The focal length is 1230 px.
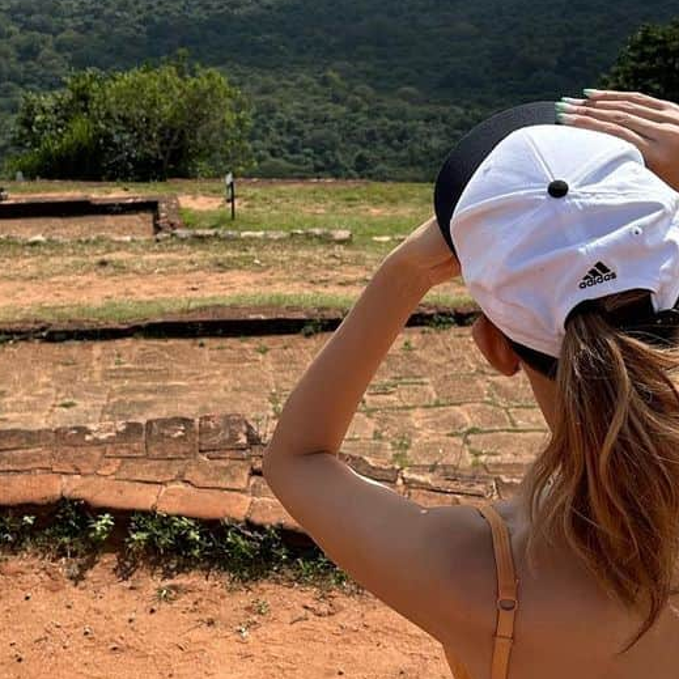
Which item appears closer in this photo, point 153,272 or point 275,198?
point 153,272

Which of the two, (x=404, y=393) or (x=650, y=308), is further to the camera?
(x=404, y=393)

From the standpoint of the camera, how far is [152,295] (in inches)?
418

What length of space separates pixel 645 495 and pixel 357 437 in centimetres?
508

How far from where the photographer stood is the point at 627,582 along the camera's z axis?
5.04 feet

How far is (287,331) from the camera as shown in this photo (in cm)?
837

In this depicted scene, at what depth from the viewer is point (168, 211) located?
49.9 feet

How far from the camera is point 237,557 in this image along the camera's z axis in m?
4.44

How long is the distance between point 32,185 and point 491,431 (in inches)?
550

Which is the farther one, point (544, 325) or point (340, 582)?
point (340, 582)

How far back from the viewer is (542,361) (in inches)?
61.6

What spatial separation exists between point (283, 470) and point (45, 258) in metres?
10.9

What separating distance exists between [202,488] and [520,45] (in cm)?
7890

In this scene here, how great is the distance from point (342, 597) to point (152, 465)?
3.37ft

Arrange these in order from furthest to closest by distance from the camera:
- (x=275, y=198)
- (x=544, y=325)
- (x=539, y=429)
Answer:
1. (x=275, y=198)
2. (x=539, y=429)
3. (x=544, y=325)

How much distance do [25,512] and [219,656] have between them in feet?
3.48

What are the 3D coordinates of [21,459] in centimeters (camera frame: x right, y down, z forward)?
(-129, 49, 493)

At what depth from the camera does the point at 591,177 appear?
149cm

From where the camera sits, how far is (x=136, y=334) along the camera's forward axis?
27.4 ft

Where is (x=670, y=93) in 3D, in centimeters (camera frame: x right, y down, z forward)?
(790, -590, 2980)

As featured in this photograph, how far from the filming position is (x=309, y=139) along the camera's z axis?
61.7 meters

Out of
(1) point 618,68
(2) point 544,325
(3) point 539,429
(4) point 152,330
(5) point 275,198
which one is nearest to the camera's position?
(2) point 544,325

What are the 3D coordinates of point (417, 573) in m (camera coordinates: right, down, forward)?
(0.10, 0.31, 1.63)
